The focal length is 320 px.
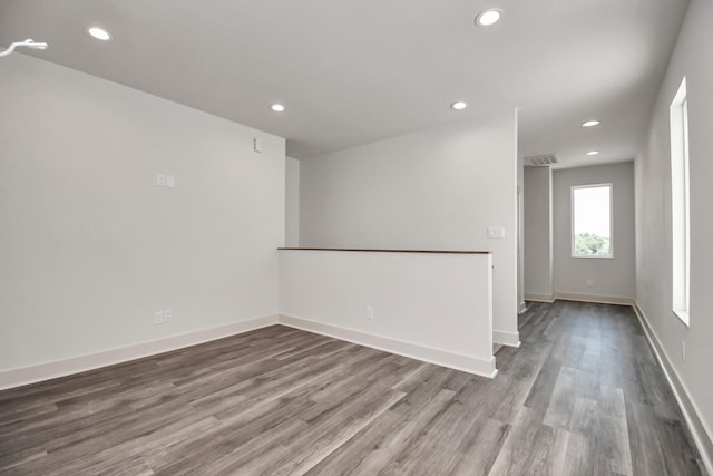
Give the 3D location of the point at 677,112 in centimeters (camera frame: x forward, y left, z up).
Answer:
(255, -254, 99)

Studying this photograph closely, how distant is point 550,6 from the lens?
6.41 feet

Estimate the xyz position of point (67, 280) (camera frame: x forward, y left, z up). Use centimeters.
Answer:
(266, 238, -35)

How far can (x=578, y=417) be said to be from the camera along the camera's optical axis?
204 cm

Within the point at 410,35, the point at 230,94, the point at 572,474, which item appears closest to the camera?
the point at 572,474

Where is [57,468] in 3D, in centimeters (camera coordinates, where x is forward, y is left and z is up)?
(156, 144, -111)

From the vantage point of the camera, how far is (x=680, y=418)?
2029mm

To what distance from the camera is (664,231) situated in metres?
2.87

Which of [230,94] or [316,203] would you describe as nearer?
[230,94]

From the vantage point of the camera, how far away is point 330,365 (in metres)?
2.88

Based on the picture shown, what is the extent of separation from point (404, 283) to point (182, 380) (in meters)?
2.07

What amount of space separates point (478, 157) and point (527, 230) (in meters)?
3.19

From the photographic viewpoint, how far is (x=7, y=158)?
2.42 metres

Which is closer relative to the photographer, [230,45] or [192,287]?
[230,45]

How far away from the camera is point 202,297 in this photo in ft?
11.6

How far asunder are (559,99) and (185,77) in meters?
3.56

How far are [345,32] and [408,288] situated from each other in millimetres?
2197

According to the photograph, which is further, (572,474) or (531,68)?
(531,68)

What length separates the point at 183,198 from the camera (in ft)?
11.1

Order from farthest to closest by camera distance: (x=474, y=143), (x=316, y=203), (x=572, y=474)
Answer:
(x=316, y=203)
(x=474, y=143)
(x=572, y=474)

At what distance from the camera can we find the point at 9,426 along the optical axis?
1.90 m

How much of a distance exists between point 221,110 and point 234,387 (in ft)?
9.21

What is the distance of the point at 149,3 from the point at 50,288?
7.42 ft
